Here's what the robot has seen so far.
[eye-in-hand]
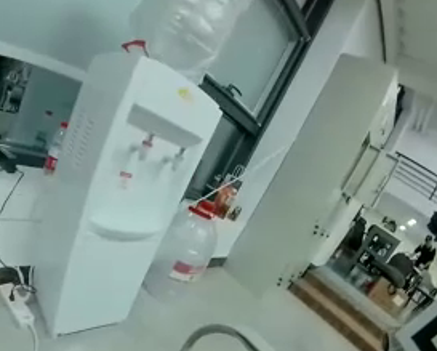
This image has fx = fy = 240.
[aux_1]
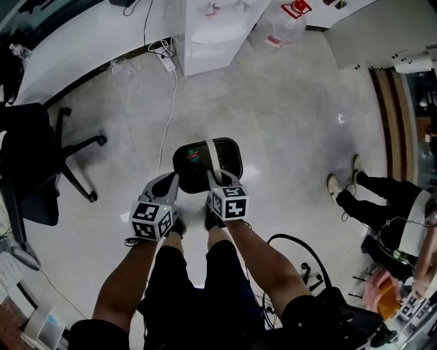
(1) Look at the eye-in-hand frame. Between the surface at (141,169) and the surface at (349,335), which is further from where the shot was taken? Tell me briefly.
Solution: That's the surface at (349,335).
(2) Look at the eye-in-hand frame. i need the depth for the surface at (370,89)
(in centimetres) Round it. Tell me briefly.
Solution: 158 centimetres or so.
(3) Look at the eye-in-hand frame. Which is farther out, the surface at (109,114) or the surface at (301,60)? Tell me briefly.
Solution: The surface at (301,60), by depth.
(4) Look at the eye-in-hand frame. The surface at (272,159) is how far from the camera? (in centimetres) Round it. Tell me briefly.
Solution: Maybe 181 centimetres.
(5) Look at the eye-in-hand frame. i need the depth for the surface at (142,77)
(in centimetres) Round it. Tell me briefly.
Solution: It's 51 centimetres away.
